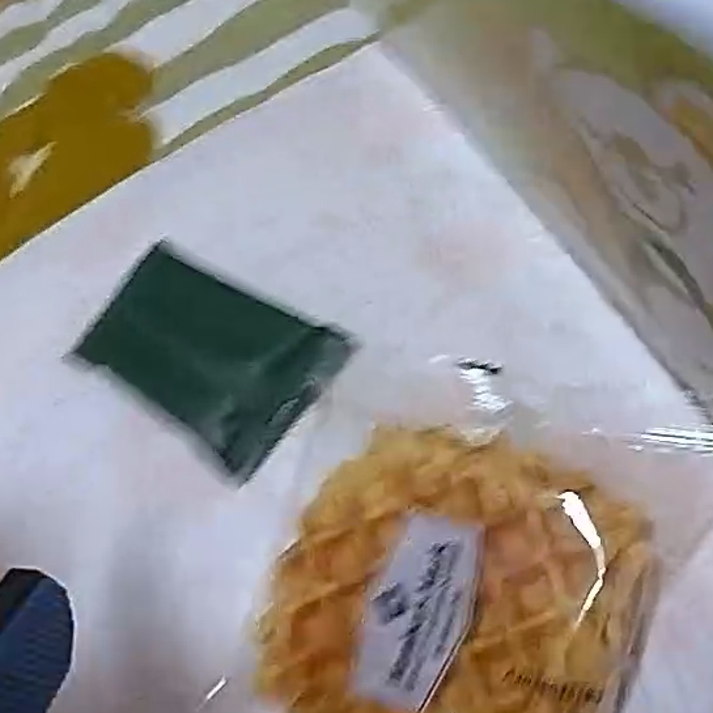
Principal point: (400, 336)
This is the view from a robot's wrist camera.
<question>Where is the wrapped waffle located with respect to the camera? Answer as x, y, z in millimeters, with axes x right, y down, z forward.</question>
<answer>(14, 69, 200)</answer>
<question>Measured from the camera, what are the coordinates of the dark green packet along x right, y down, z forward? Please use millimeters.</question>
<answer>(-68, 2, 283)</answer>
